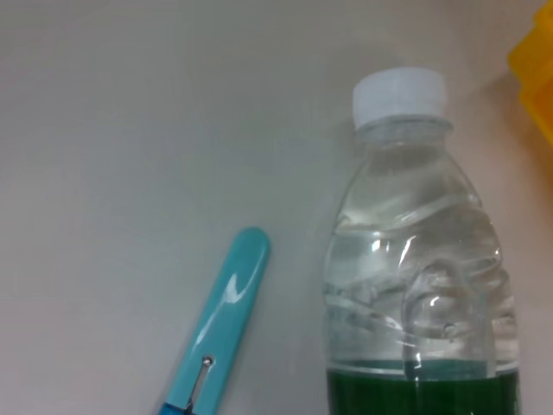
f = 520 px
(1) what depth is point (75, 186) at
Answer in cm. No need to be exact. Just the number.
Solution: 20
(2) Camera distance of point (244, 244)? Answer in cm. No need to be exact. Just the number.
Solution: 19
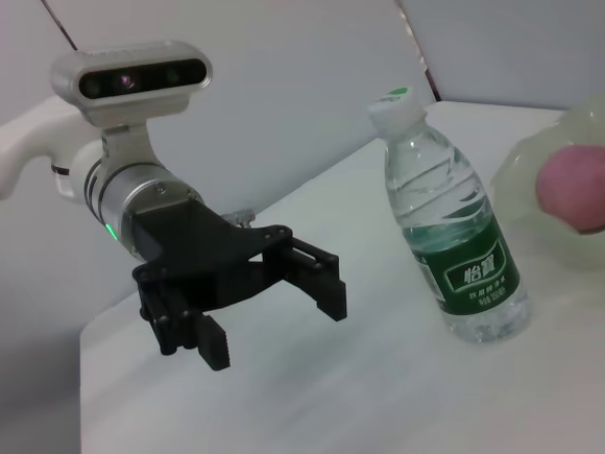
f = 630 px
(3) what depth is point (188, 371) at
Answer in cm. No need to be exact. Just the number.
Solution: 60
(4) Camera distance of point (486, 106)? Answer in cm. No need to be exact. Just the number.
Solution: 82
